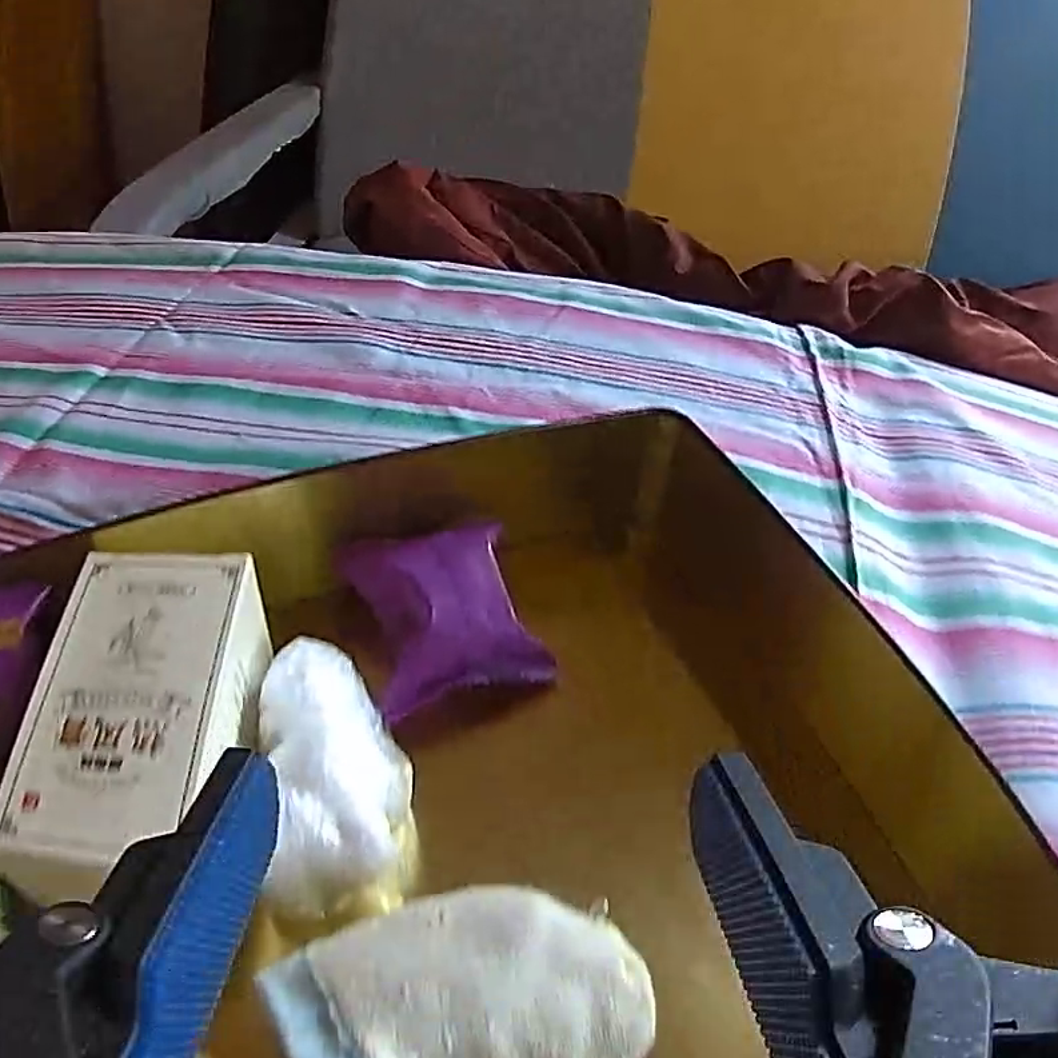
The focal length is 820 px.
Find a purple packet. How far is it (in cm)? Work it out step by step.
Location: (436, 591)
Edge pixels: (423, 535), (468, 687)
Size in the image = sqrt((468 - 423)^2 + (687 - 535)^2) = 159 px
Actual size: about 4.8 cm
Distance from the camera = focal length * actual size / size in the image = 820 * 4.8 / 159 = 24.8 cm
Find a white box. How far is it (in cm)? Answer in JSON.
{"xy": [155, 663], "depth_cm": 19.0}
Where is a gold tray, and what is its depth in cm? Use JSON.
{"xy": [697, 627], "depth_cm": 27.1}
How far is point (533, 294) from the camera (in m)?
0.441
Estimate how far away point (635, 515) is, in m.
0.297
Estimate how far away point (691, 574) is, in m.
0.282
